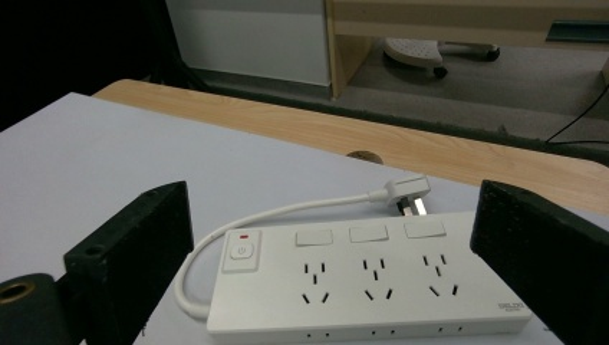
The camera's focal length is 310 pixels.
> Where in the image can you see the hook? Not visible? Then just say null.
null
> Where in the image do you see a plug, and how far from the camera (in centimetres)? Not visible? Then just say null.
(x=408, y=196), 27.3 centimeters
